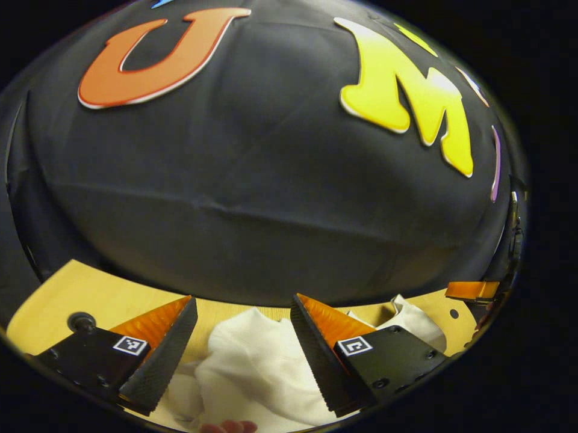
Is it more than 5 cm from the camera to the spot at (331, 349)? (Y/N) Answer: Y
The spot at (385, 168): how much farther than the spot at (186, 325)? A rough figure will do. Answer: My estimate is 12 cm.
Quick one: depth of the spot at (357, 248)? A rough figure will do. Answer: Maybe 25 cm.
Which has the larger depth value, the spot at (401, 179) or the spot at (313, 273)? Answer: Farther: the spot at (313, 273)
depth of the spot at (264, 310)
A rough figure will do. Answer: The spot at (264, 310) sits about 29 cm away.
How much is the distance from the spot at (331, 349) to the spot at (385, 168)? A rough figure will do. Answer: Roughly 21 cm in a straight line.
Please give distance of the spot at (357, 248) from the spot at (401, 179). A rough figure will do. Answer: Estimated: 12 cm.
